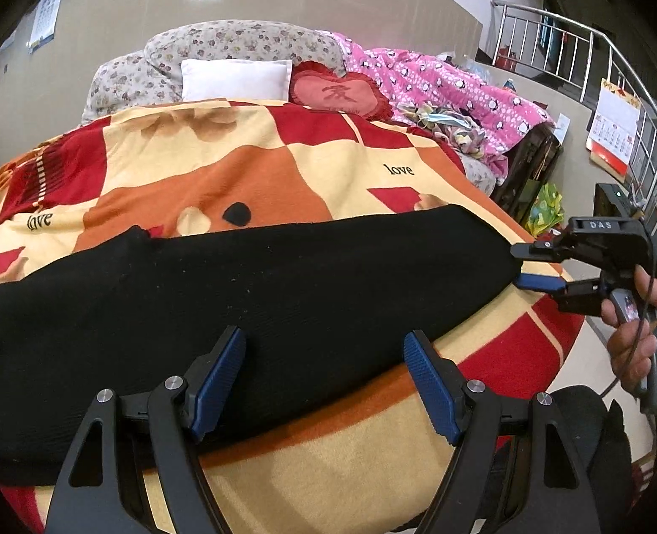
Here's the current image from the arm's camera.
Am I right that the spot at 527,183 is closer to the camera than the spot at 440,177, or not?
1) Yes
2) No
Answer: 2) No
what's the real distance the spot at 115,380 to the spot at 229,293
1) 4.5 cm
2) 1.5 cm
3) 7.6 cm
4) 2.6 cm
Answer: 3) 7.6 cm
Of the spot at 429,282 and the spot at 115,380, which is a longer way from the camera?
1) the spot at 115,380
2) the spot at 429,282
Answer: 2) the spot at 429,282
Measure the spot at 440,177 to the spot at 182,357, straight line.
1) 44.4 cm
2) 83.7 cm
Answer: 1) 44.4 cm
How far is the spot at 527,183 to the spot at 487,361?
1) 88.8 cm
2) 128.9 cm
Answer: 2) 128.9 cm
